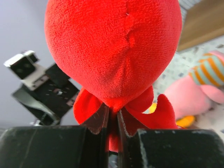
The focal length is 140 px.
Q1. Depth of the red shark at pixel (115,45) from the viewer (centimetres)?
A1. 8.4 cm

Q2. Looking at this photo, is point (192,84) or point (106,113) farther from where the picture was taken?
A2. point (192,84)

Q3. Tell me the distance from the viewpoint to the pink striped toy at pixel (196,91). Give it in centimetres.
A3. 31.4 cm

Q4. What distance separates point (111,66) from the camera (centimetres)?
A4. 9.0 cm

Q5. Can you tell if point (127,37) is closer to the camera than point (0,62)? Reply YES or NO.
A5. YES

